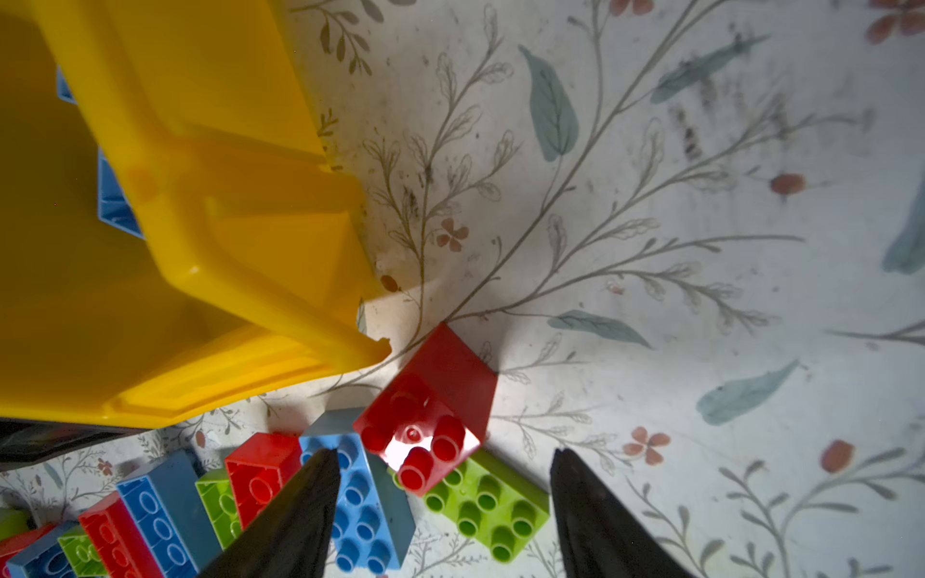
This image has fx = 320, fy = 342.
how wide would u say the chunky red studded plastic brick at [422, 426] is
Answer in cm. Answer in a sentence.
I'd put it at 3.1 centimetres.
The yellow bin at [120, 350] and the green brick at [213, 486]: which of them is farther from the lens? Tell me briefly.
Probably the green brick.
Give me a length estimate for the chunky red studded plastic brick at [422, 426]. Answer in cm. Answer in a sentence.
It measures roughly 4.7 centimetres.
